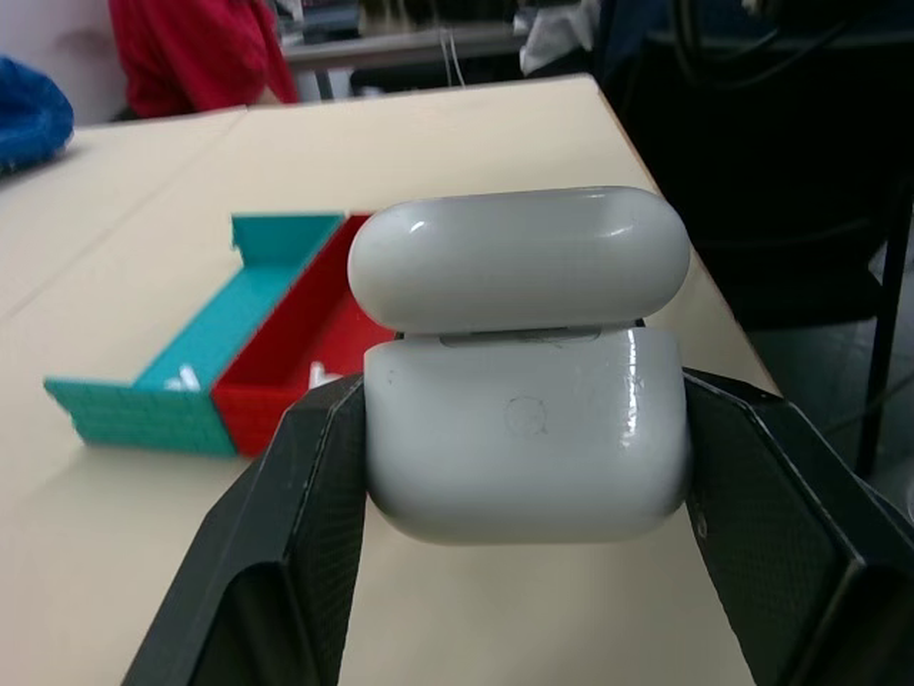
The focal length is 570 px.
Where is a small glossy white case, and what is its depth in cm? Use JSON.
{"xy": [524, 413], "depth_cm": 8.4}
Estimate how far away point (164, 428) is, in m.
0.226
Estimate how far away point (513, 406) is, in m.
0.085
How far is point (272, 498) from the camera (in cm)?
6.4
